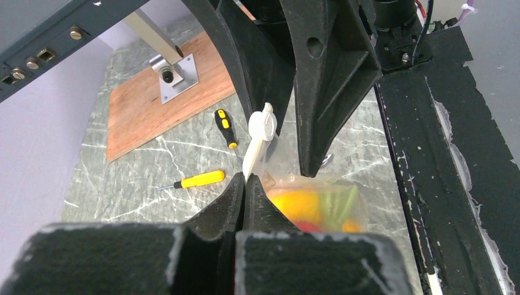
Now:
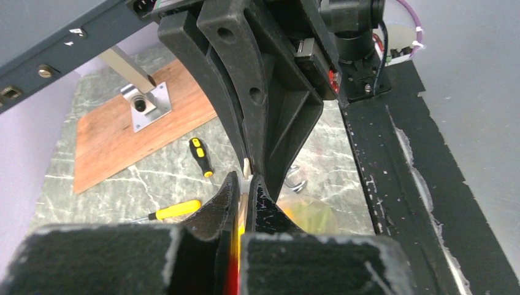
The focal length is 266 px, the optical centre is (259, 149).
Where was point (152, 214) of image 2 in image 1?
[178, 183]
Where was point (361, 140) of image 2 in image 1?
[394, 114]
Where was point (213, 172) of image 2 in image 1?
[237, 143]
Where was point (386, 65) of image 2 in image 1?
[428, 33]
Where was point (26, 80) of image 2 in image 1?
[59, 42]
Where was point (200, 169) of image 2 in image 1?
[224, 141]
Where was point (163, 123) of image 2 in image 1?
[189, 94]
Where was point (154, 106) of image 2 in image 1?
[181, 77]
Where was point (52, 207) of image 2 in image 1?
[87, 173]
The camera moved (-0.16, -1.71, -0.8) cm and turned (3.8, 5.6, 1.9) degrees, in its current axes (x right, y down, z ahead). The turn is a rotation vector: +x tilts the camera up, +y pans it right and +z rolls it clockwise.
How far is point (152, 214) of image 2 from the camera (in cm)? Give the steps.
In image 1: (178, 183)
Lens distortion: small
Corrected for the turn = (178, 183) rotated by (-3.8, -5.6, -1.9) degrees = (149, 206)
Disparity in y = 206 − 214 = -8 px, too small to triangulate
Depth by eye ≈ 46.5 cm
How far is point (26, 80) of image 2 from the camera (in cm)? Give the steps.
In image 1: (59, 42)
Lens distortion: small
Corrected for the turn = (59, 42) rotated by (-3.8, -5.6, -1.9) degrees = (17, 61)
Disparity in y = 61 − 80 = -19 px
Pixels from centre = 61 − 149 = -88 px
Depth = (focal length × move down − pixels from centre × move ahead) ÷ disparity = (266 × (-1.71) − (-88) × (-0.8)) ÷ (-19) = (-454.86 − 70.4) ÷ (-19) = -525.26 ÷ (-19) = 27.6 cm
